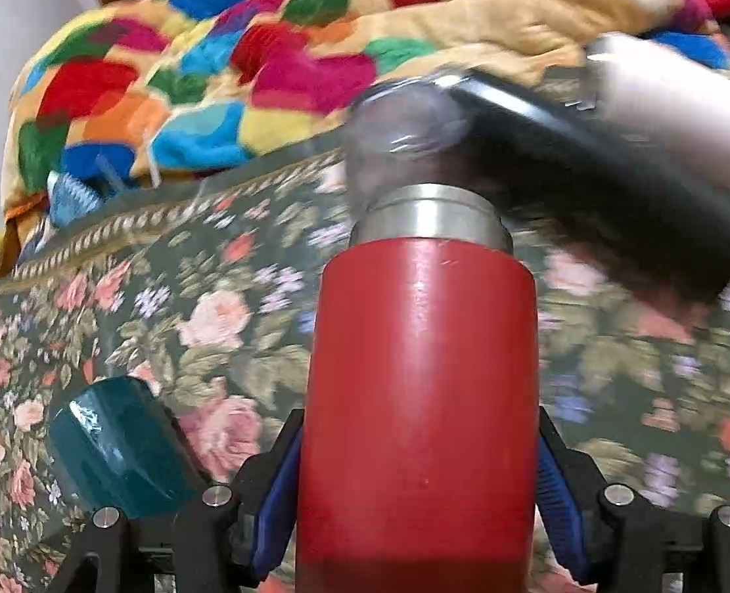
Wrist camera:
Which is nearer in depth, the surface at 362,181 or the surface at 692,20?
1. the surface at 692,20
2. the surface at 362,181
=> 2. the surface at 362,181
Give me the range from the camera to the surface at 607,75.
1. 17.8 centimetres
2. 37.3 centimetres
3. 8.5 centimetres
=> 1. 17.8 centimetres
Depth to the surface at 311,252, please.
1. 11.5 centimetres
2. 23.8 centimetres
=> 2. 23.8 centimetres
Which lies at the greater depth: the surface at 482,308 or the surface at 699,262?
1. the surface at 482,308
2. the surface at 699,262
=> 2. the surface at 699,262
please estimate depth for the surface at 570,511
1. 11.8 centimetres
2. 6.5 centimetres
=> 2. 6.5 centimetres
